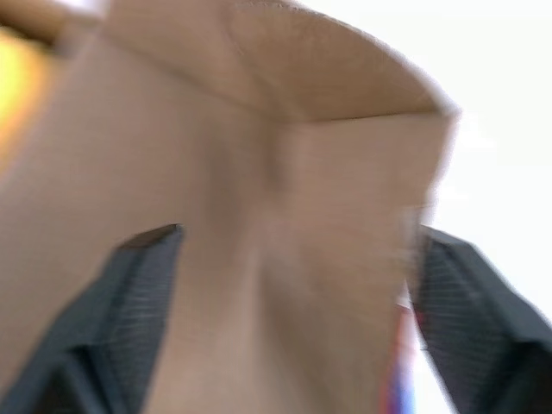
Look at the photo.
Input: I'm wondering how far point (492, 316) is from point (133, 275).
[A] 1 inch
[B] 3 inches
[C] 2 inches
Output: [B] 3 inches
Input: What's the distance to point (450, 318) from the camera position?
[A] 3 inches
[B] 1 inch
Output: [A] 3 inches
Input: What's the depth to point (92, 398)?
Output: 2 inches.
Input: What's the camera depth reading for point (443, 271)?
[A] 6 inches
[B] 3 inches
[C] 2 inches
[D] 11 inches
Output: [B] 3 inches
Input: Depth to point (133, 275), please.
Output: 3 inches.
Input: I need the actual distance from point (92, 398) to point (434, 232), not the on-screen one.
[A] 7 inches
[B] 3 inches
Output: [B] 3 inches
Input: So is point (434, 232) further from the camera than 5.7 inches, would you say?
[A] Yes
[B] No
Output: [B] No
